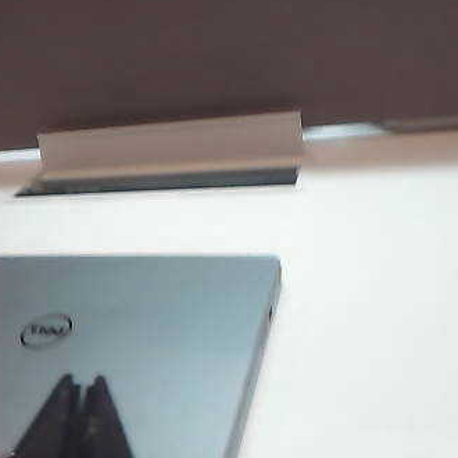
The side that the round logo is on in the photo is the left.
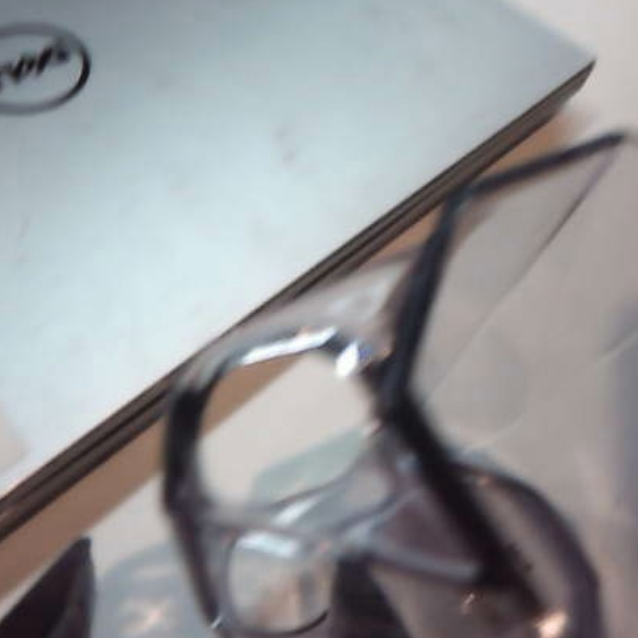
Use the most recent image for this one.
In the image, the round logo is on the left.
